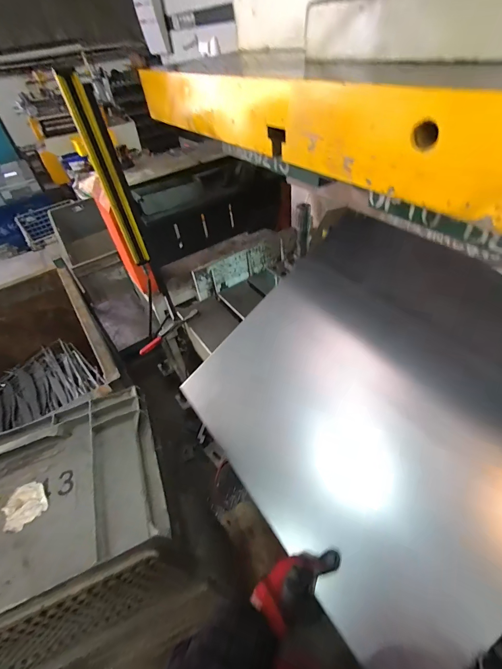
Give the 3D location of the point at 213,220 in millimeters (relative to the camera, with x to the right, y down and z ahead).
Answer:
(-167, -511, 1392)

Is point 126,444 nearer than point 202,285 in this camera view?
Yes

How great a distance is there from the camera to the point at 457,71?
316 millimetres

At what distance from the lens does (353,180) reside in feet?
1.129

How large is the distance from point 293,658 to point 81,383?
1623mm

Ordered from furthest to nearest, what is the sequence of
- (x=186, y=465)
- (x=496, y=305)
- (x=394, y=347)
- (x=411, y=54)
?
(x=186, y=465)
(x=394, y=347)
(x=496, y=305)
(x=411, y=54)

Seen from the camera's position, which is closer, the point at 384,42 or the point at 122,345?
the point at 384,42

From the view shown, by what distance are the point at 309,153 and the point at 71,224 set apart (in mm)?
2323

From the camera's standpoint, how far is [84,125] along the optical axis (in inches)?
31.33

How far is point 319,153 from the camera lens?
36.7cm

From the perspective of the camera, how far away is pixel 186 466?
6.034 ft

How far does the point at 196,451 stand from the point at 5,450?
141.4 centimetres

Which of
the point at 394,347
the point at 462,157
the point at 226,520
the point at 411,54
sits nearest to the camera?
the point at 462,157

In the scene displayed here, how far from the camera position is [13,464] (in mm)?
490

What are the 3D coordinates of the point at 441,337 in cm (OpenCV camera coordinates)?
(40.1, 0.7, 65.3)

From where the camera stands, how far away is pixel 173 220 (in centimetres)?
127.1

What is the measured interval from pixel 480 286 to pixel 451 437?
313mm

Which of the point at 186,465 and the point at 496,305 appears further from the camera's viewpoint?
the point at 186,465

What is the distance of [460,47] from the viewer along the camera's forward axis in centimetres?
30.5

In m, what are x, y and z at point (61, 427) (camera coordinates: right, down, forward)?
(-0.317, 0.156, 0.520)

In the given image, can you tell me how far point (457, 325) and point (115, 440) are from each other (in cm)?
68.3

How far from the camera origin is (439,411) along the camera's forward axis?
66.8 centimetres

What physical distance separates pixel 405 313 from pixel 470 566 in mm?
502
